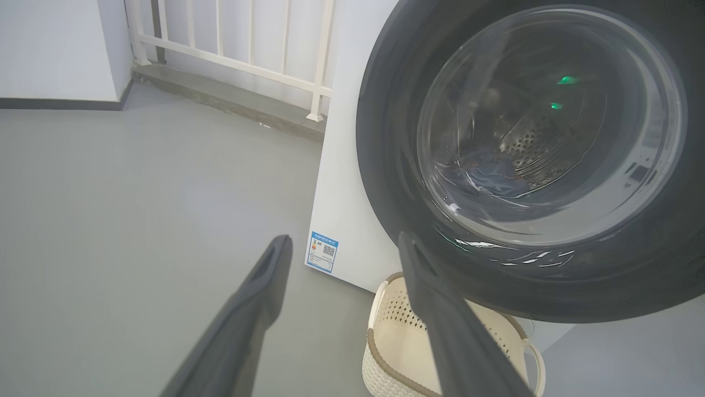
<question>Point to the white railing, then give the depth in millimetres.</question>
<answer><235, 63>, 1187mm</answer>
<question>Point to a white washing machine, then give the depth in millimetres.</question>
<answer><346, 165>, 494mm</answer>
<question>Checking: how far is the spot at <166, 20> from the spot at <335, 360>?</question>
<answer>1574mm</answer>
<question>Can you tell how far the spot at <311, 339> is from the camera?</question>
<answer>527mm</answer>
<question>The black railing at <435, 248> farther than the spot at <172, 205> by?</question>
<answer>no black railing in this image</answer>
